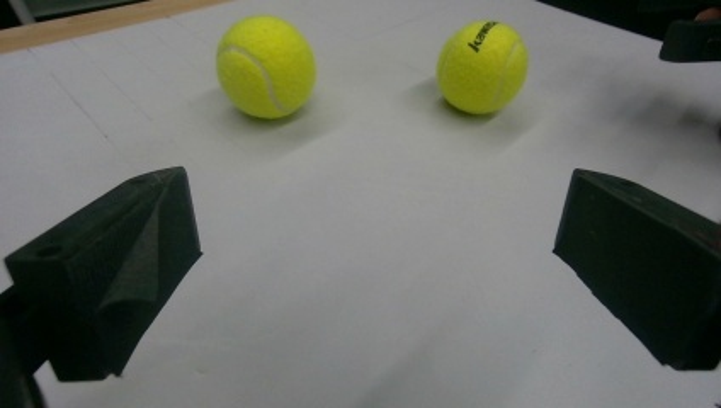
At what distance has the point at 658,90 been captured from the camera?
358mm

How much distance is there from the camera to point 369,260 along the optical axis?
0.648ft

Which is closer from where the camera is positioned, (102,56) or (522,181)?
(522,181)

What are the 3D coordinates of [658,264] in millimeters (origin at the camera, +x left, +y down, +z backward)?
(-53, 11, -65)

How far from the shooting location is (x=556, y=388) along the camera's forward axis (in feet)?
0.528

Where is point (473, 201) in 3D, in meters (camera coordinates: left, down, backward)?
(-0.072, -0.002, -0.234)

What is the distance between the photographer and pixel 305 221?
0.211 m

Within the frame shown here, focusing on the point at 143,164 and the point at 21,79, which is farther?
the point at 21,79

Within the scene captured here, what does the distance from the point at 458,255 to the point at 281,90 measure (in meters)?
0.151

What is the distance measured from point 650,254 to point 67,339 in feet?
0.327

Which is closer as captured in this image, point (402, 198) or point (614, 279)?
point (614, 279)

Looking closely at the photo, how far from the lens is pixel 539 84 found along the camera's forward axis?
1.139 ft

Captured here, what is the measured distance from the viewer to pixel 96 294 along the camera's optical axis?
58 mm

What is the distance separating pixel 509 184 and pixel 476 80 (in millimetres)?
78

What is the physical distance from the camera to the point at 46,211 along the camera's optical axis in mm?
200

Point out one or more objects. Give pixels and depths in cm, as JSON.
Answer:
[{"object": "lettered ball", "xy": [483, 67], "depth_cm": 25.6}, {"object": "plain ball", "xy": [266, 67], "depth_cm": 22.8}]

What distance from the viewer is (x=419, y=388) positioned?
0.156m

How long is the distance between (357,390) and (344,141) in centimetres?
16.4
